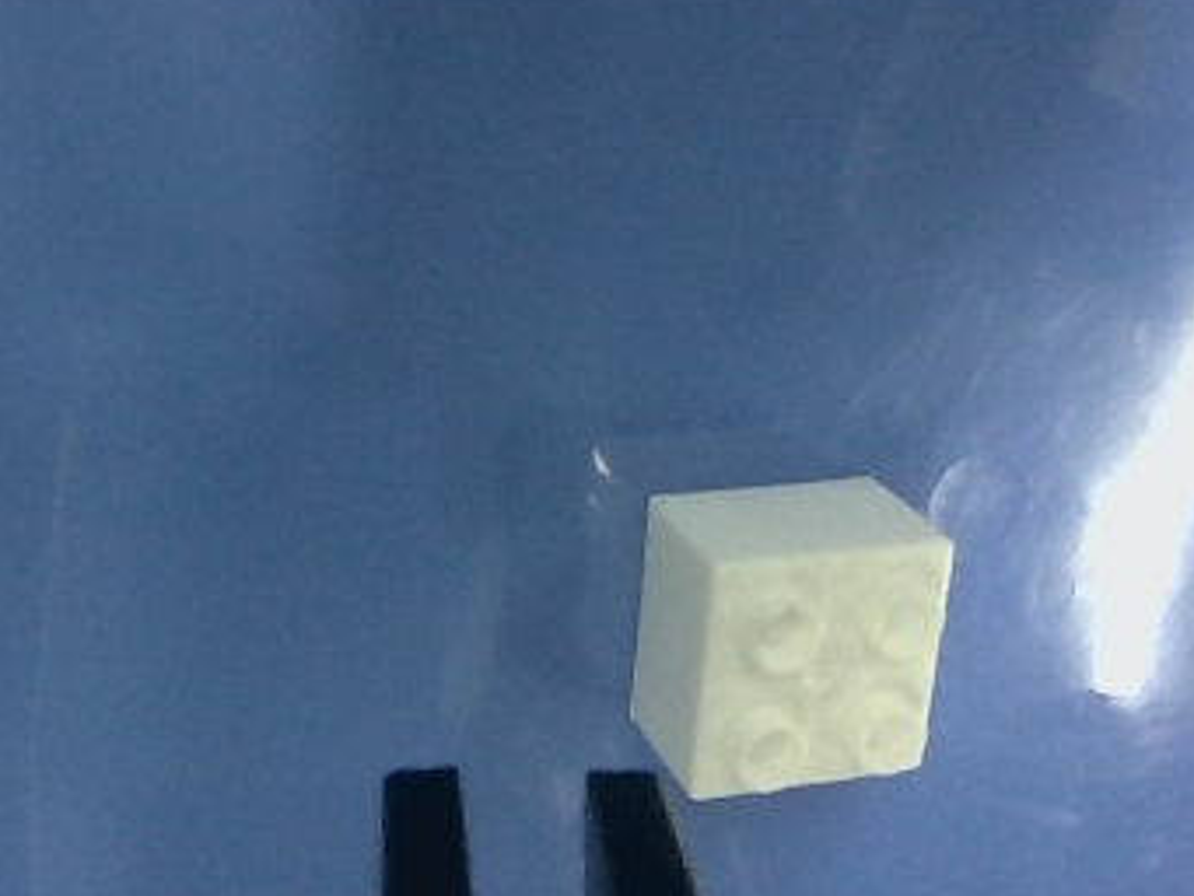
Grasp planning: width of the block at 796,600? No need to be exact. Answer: 4 cm
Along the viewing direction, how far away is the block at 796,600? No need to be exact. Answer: 19 cm
